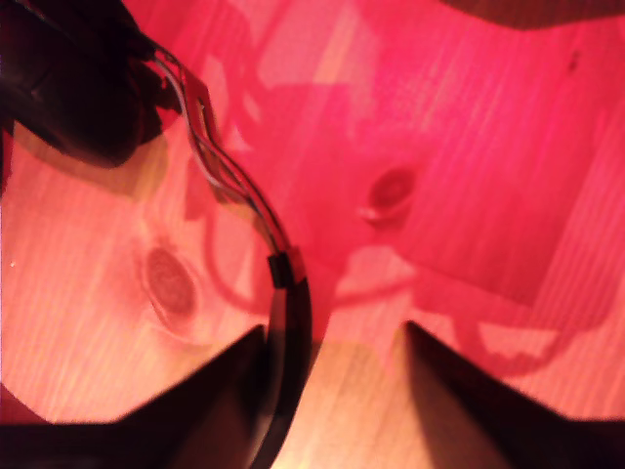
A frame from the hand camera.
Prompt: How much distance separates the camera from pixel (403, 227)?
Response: 15.6 cm

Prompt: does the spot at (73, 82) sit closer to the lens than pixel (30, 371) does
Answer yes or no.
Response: yes

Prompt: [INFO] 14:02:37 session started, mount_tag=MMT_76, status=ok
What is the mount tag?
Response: MMT_76

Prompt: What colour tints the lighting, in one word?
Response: Pink

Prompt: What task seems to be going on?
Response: The gripper seems to be reaching toward a dark object with a curved black band and thin wires.

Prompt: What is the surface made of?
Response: It seems to be made of wood, with visible grain and knots.

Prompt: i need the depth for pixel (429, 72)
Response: 15.4 cm

